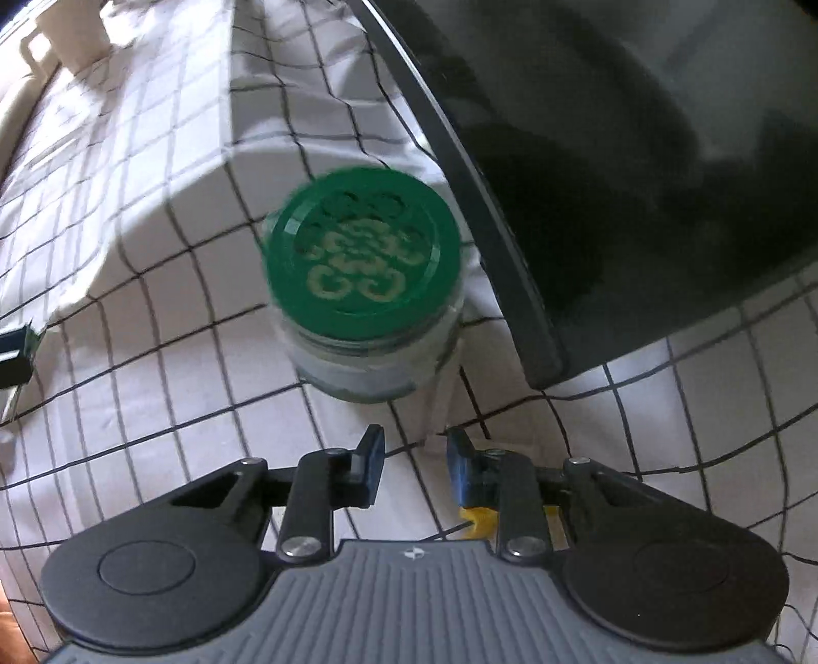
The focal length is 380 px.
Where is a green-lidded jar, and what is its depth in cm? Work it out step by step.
Location: (362, 252)
Edges: (273, 299), (460, 269)
Size in the image = √((460 − 273)² + (299 − 269)²) = 189 px
True size ≈ 6.3 cm
Depth = focal length × true size / size in the image = 380 × 6.3 / 189 = 12.7 cm
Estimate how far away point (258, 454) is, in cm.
18.4
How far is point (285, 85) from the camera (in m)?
0.19
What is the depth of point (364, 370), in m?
0.14
